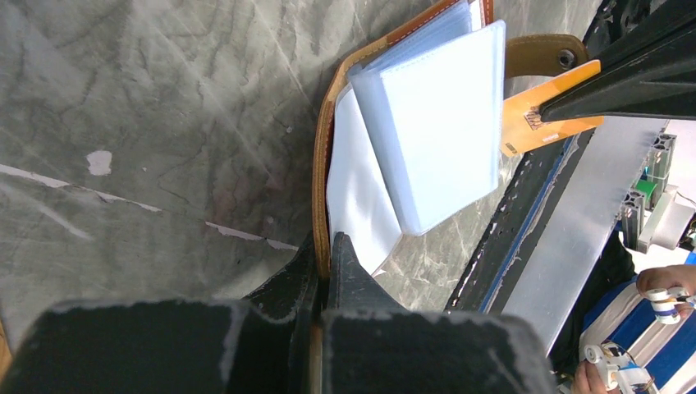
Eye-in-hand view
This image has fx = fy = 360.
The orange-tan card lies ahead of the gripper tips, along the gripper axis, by 3 in.
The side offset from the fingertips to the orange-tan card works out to 4 in right.
